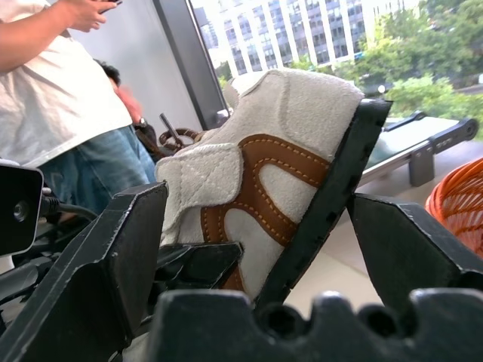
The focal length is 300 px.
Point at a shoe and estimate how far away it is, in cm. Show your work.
Position in the image: (285, 160)
Edges: (217, 242), (319, 74)
Span in pixels = sqrt((319 - 217)**2 + (242 - 74)**2) = 197 px
Real span ~ 7.6 cm
Depth = focal length * real span / span in pixels = 300 * 7.6 / 197 = 11.6 cm
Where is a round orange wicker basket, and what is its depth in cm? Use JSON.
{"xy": [455, 201], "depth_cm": 37.0}
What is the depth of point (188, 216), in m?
0.129
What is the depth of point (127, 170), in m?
0.873
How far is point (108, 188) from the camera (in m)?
0.852
